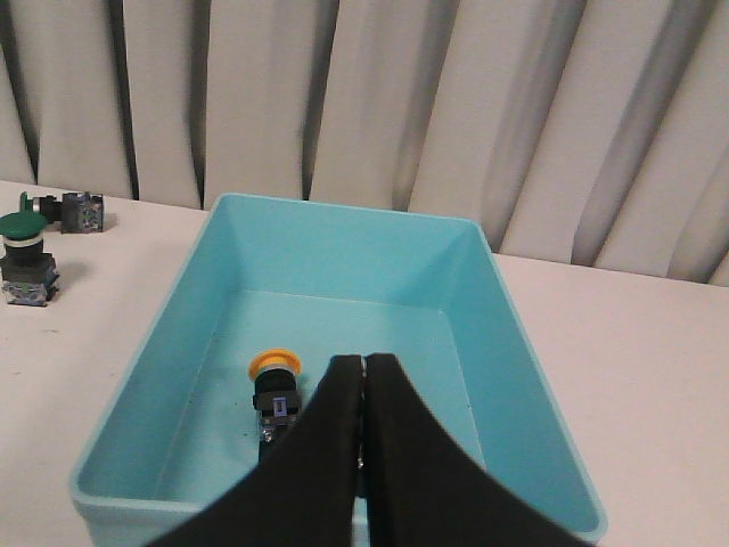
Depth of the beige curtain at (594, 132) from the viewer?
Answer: 0.583 m
